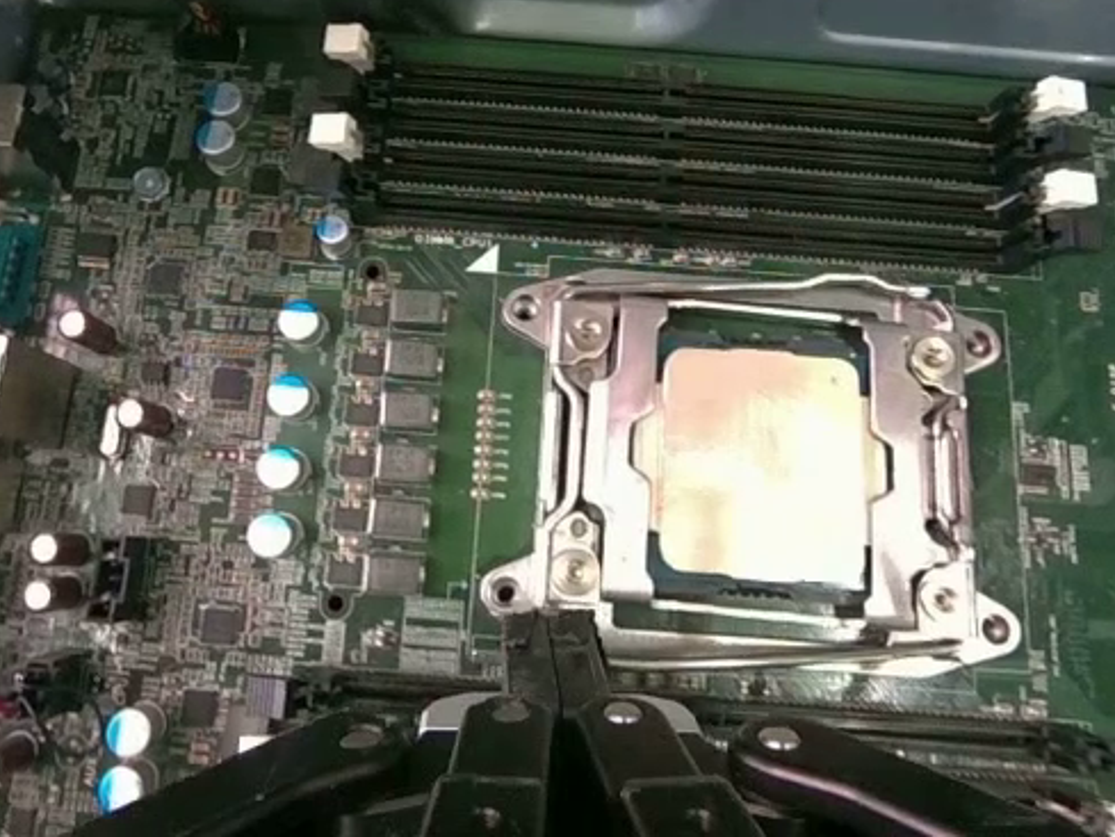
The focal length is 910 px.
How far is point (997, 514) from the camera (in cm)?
17.8
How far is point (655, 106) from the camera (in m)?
0.196
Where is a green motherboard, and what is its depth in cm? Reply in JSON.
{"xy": [108, 336], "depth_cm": 18.2}
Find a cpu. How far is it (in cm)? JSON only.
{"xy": [771, 448], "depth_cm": 17.2}
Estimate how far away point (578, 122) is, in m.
0.195
